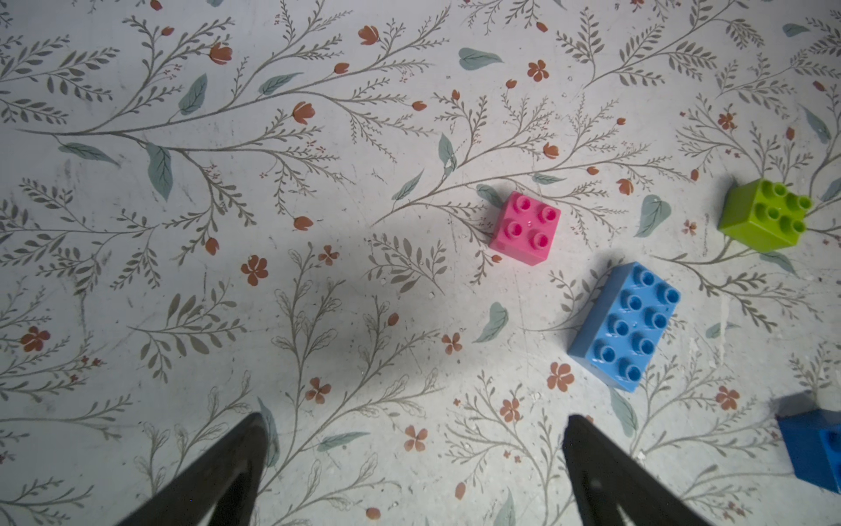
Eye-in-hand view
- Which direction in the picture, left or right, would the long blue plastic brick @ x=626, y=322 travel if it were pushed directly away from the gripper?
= right
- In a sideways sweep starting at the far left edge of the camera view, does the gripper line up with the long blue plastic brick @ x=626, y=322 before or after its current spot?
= after
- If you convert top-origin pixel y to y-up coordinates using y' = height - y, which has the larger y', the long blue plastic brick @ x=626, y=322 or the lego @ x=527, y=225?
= the lego
